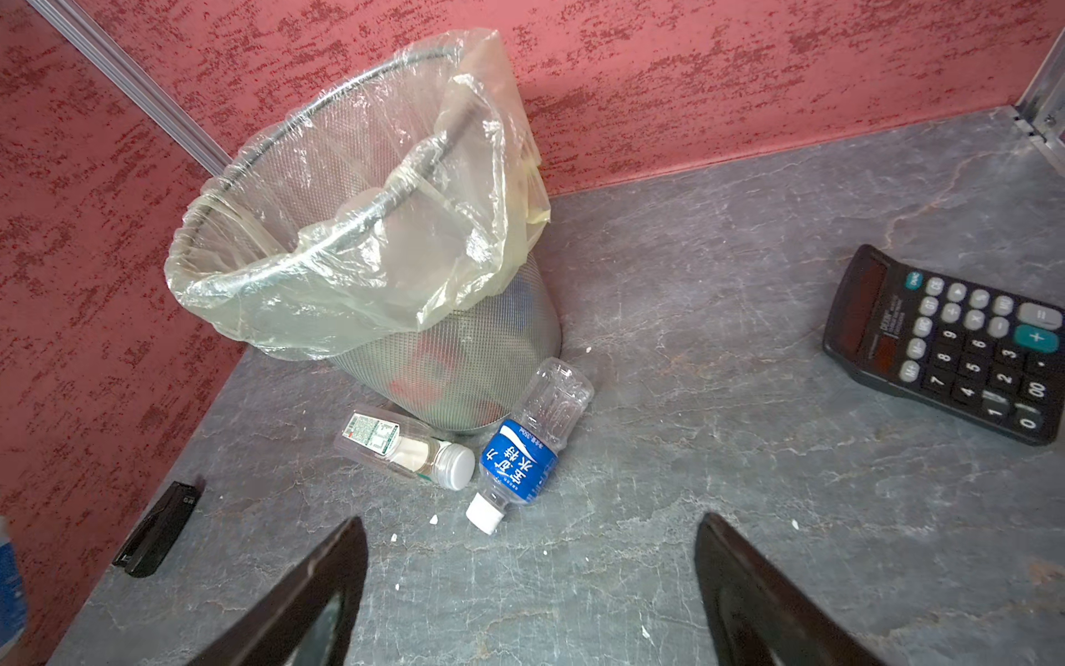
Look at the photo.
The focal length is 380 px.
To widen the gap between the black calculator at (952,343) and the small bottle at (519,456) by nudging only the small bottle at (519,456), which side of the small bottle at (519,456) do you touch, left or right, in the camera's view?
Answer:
right
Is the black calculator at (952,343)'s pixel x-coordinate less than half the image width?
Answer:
no
